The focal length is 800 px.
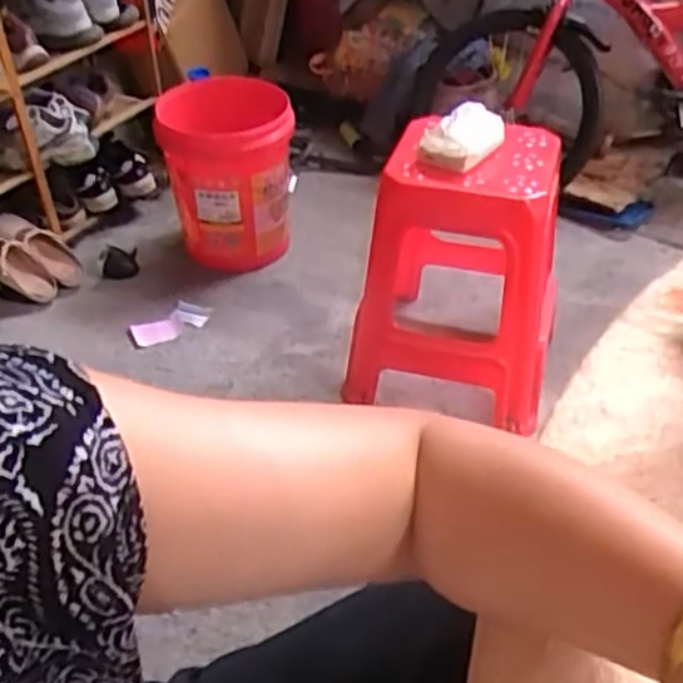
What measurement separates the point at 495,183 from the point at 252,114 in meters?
0.61

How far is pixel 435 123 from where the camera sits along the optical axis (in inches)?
50.84

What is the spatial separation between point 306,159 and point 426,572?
6.061 feet

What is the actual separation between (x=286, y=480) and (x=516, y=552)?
0.315 feet

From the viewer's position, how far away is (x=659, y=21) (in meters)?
1.80

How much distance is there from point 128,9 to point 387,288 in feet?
2.66

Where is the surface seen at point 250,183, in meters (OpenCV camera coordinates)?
(-0.186, -0.320, 1.642)

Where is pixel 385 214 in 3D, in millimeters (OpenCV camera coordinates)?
(73, -209, 1333)

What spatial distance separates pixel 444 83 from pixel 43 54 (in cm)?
93.5

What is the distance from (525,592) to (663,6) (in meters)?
1.85

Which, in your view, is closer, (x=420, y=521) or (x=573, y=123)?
(x=420, y=521)

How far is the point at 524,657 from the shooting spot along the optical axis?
1.079 ft

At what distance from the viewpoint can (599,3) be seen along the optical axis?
1856 millimetres

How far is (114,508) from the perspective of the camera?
0.831 ft

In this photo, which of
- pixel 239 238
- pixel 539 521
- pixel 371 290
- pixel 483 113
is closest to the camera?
pixel 539 521

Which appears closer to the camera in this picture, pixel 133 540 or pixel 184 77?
pixel 133 540

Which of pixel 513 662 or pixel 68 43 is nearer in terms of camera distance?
pixel 513 662

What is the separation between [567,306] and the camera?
1901mm

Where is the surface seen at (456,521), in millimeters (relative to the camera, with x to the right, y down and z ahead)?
(47, 74, 324)

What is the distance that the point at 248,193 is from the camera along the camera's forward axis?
166.1 cm

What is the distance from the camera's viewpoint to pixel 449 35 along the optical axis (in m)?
1.99

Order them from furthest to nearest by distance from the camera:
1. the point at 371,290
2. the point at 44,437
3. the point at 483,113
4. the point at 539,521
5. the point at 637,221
the point at 637,221 > the point at 371,290 > the point at 483,113 > the point at 539,521 > the point at 44,437

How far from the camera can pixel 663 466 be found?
40.4cm
